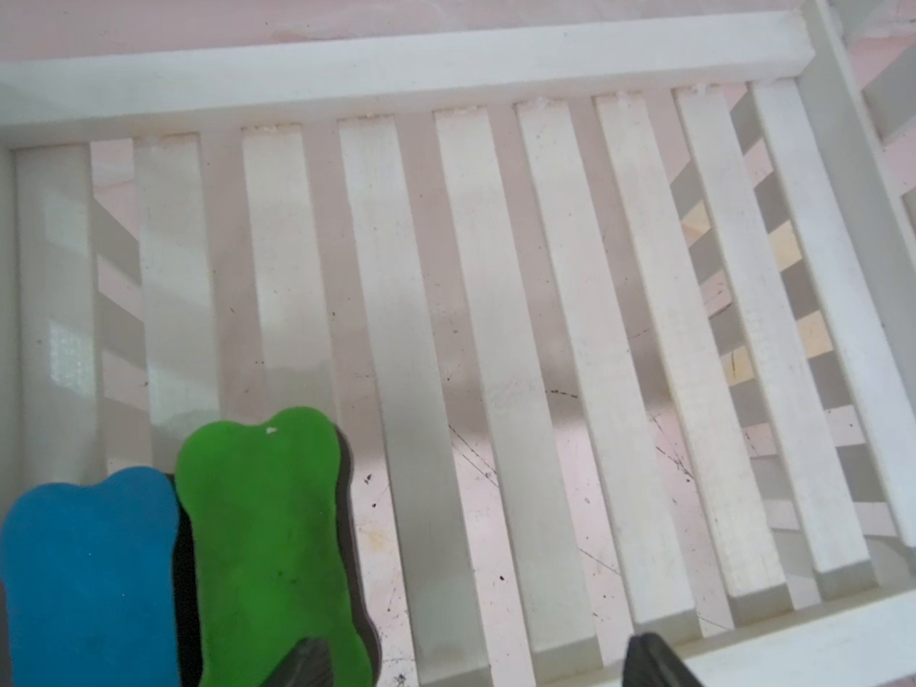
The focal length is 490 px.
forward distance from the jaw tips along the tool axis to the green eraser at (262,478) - 3.3 cm.
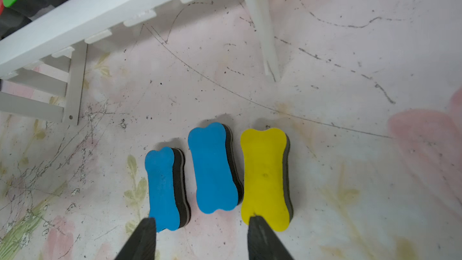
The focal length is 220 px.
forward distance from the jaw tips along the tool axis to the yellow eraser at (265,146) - 8.0 cm.
